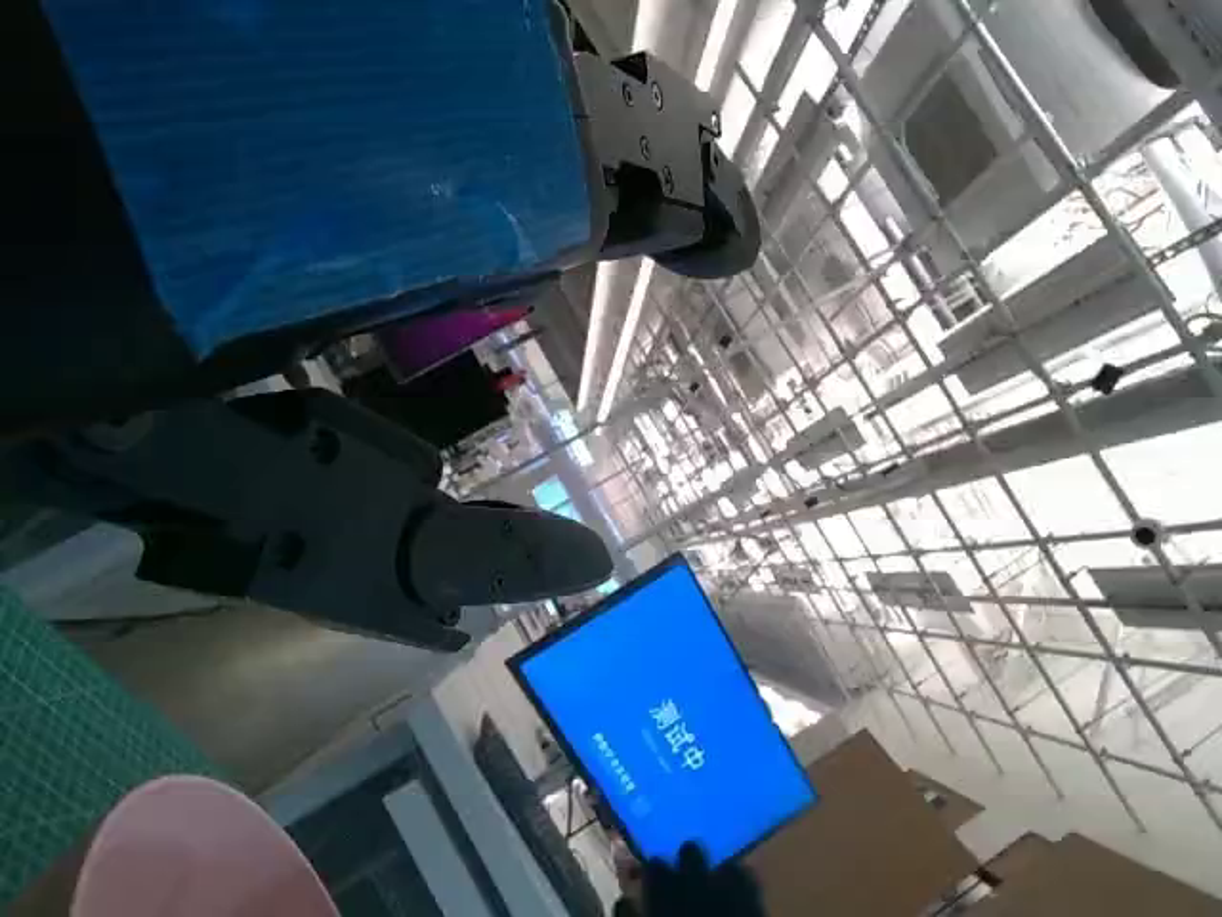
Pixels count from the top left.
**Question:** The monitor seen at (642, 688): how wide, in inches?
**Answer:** 11.5

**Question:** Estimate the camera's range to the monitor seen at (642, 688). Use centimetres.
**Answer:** 113.5

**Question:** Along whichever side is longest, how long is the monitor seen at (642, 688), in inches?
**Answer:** 17.7

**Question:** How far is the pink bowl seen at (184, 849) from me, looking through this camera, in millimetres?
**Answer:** 322

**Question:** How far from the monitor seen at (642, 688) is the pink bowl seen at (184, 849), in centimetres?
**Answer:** 86.4

